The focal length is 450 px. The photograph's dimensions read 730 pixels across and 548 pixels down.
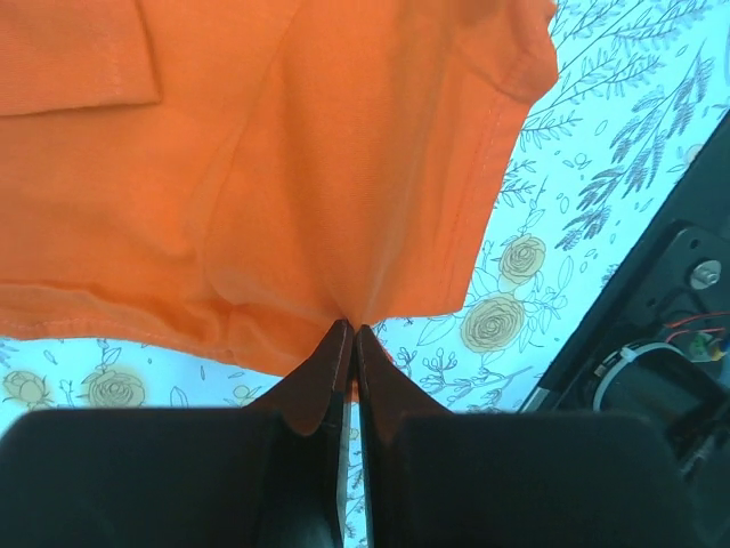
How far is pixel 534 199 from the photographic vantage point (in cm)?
22.4

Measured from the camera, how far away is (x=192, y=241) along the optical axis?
7.41 inches

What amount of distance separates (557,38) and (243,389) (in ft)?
0.74

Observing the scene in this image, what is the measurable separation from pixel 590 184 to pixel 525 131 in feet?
0.16

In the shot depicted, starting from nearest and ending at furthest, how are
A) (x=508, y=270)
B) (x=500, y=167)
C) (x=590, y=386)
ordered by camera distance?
1. (x=500, y=167)
2. (x=508, y=270)
3. (x=590, y=386)

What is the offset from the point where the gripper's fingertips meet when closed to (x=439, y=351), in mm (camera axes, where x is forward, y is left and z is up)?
(105, -49, -23)

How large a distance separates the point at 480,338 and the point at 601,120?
0.13 m

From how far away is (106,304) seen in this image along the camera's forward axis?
192 mm

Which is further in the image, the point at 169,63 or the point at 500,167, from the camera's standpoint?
the point at 500,167

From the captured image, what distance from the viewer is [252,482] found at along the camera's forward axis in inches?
1.20

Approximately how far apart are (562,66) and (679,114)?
0.241 ft

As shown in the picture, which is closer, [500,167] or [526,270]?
[500,167]

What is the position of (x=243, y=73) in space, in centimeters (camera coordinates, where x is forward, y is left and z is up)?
(17.1, 4.3, 7.8)

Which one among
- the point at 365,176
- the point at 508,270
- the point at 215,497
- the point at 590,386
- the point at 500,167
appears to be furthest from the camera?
the point at 590,386

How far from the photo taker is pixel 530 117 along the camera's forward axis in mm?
205

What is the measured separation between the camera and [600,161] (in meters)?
0.22

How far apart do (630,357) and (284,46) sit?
0.25 meters

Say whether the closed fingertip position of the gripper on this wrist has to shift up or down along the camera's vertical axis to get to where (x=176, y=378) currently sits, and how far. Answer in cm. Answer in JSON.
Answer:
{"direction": "down", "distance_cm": 3.3}

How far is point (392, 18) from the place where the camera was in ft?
0.49

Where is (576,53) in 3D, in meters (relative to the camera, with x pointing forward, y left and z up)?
(0.196, -0.098, 0.100)

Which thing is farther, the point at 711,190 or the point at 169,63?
the point at 711,190

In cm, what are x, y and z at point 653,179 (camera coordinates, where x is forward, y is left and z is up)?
(23.3, -15.7, 5.2)

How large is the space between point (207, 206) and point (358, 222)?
7.0 cm

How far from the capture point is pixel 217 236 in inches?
7.22

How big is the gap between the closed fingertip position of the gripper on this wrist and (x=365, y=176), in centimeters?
5.2

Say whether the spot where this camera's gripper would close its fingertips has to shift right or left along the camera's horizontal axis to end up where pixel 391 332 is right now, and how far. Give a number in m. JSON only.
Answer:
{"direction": "right", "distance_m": 0.021}

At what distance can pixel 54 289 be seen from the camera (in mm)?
185
